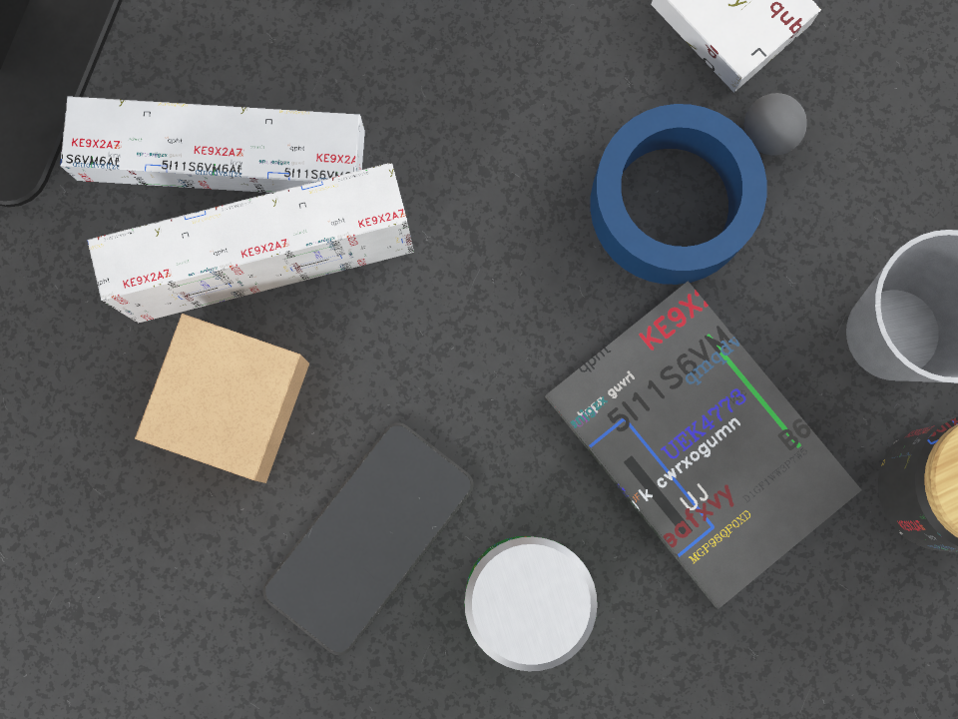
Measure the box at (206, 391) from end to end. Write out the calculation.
Real size ≈ 8.4 cm
Edge pixels: (159, 375), (288, 421)
Size in pixels = sqrt((288 - 159)^2 + (421 - 375)^2) = 137 px
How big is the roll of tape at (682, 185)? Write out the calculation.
Real size ≈ 11.4 cm
Edge pixels: (611, 257), (741, 128)
Size in pixels = sqrt((741 - 611)^2 + (257 - 128)^2) = 183 px
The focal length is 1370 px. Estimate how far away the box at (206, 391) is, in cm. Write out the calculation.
Distance from the camera = focal length * real size / size in pixels = 1370 * 8.4 / 137 = 84.0 cm
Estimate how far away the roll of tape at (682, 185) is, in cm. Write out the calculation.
Distance from the camera = focal length * real size / size in pixels = 1370 * 11.4 / 183 = 85.3 cm
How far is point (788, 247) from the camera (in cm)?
89.9
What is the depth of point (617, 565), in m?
0.873
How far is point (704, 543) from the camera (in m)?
0.863
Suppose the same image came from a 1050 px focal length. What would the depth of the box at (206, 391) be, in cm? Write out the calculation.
Distance from the camera = focal length * real size / size in pixels = 1050 * 8.4 / 137 = 64.4 cm
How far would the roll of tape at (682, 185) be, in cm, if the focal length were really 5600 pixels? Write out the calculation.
Distance from the camera = focal length * real size / size in pixels = 5600 * 11.4 / 183 = 348.9 cm
